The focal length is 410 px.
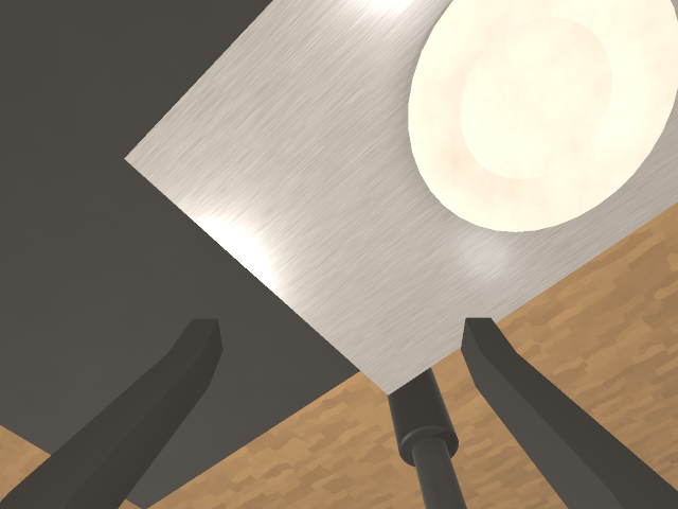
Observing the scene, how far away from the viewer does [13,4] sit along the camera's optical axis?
1.208 feet

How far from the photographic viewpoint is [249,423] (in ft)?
1.967

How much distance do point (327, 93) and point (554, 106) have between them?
0.233m

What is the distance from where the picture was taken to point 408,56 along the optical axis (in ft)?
1.315

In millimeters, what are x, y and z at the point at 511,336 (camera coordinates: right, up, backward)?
(593, -283, -1421)

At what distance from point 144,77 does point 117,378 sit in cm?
38.5

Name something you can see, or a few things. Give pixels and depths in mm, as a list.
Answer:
- plate [540, 105]: 423 mm

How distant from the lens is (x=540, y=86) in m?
0.415

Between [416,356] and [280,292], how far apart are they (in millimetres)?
208

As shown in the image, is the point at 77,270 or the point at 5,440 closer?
the point at 77,270

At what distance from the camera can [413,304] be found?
52.4cm

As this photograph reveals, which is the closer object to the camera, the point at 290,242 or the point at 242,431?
the point at 290,242

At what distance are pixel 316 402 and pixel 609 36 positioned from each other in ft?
4.531

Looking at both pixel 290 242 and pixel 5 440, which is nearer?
pixel 290 242

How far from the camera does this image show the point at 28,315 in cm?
50.4

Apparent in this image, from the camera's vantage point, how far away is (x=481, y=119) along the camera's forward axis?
0.426 m

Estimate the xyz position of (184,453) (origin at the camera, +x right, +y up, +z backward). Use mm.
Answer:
(-231, -298, -619)

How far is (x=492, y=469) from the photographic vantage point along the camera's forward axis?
5.614 ft
